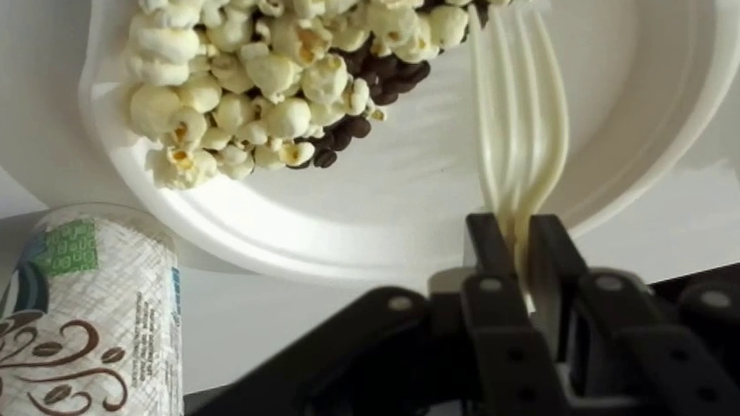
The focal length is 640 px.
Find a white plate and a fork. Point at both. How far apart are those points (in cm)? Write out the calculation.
White plate: pixel (355, 223), depth: about 29.3 cm
Fork: pixel (514, 65), depth: about 17.9 cm
Difference across the image: about 7.4 cm
Depth difference = 29.3 - 17.9 = 11.4 cm
Straight-line distance = sqrt(difference across the image^2 + depth difference^2) = sqrt(7.4^2 + 11.4^2) = 13.6 cm
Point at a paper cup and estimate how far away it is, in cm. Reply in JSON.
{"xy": [69, 394], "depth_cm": 20.7}
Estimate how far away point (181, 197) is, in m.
0.239
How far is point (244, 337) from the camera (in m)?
0.377
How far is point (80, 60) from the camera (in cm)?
21.0
